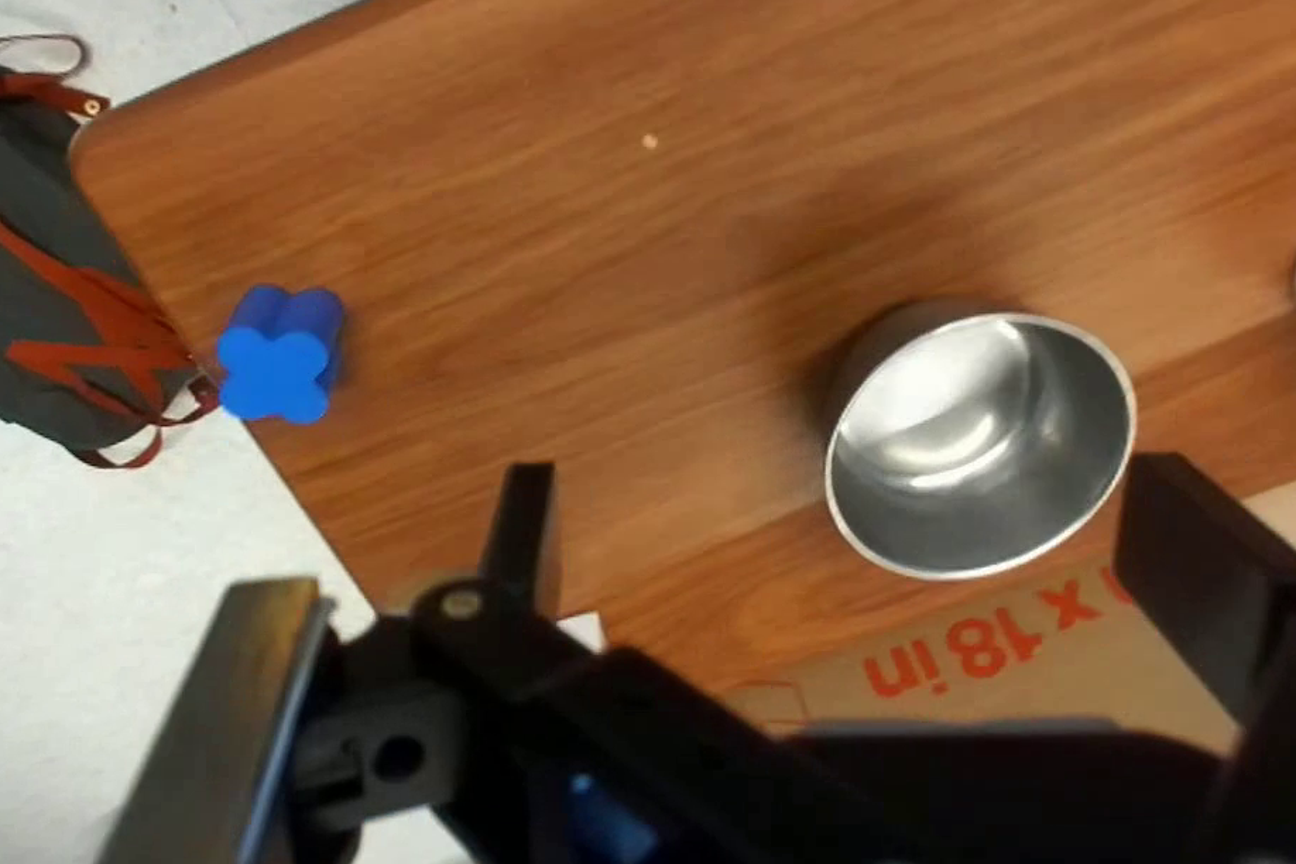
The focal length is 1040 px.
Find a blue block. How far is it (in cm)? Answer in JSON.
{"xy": [278, 343], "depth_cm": 34.6}
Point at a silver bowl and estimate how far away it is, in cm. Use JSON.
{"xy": [980, 442], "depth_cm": 44.5}
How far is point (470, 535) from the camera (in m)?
0.439
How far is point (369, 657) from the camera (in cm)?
11.3
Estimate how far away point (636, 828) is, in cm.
8.8
